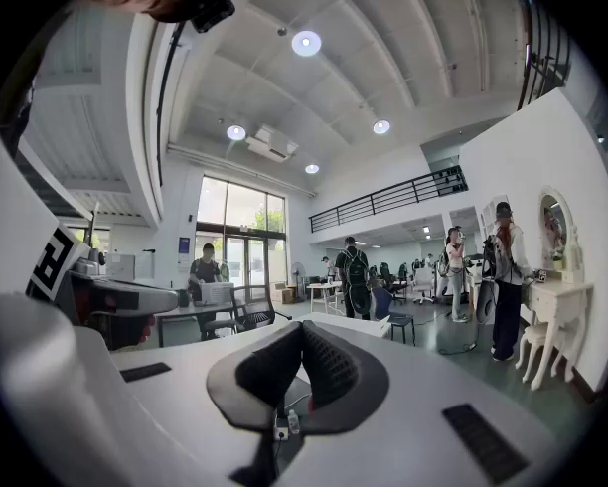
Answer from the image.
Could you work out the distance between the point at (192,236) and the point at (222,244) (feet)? 3.7
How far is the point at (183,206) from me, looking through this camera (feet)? 13.6
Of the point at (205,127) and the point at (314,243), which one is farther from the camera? point at (314,243)
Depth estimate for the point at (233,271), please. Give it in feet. 17.3
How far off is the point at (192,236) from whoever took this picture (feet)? 13.9
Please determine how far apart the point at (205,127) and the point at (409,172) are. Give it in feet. 25.4
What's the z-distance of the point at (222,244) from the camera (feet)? 16.8
